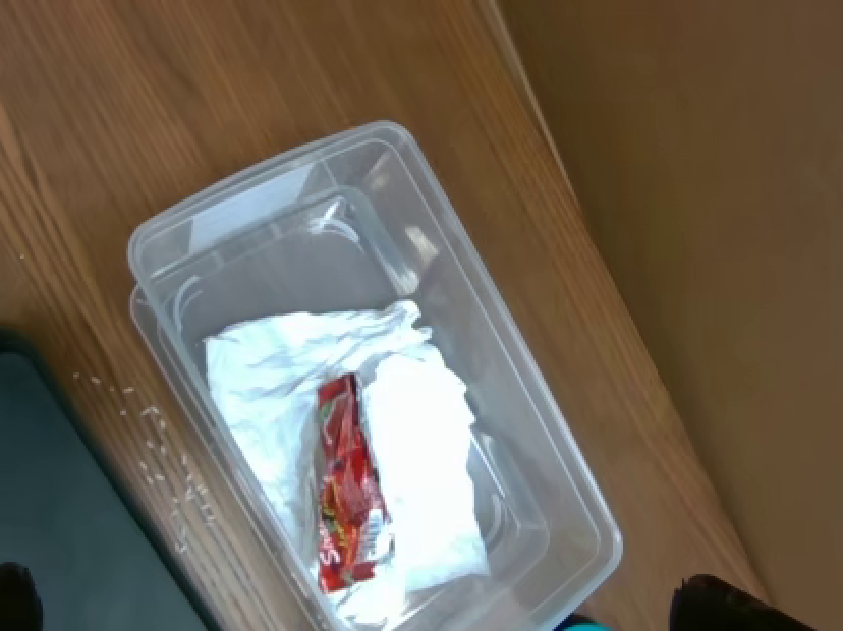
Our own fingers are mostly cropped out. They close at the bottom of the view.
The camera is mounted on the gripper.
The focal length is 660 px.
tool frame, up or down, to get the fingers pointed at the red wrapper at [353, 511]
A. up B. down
B
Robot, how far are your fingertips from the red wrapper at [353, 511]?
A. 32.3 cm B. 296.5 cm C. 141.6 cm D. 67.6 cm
A
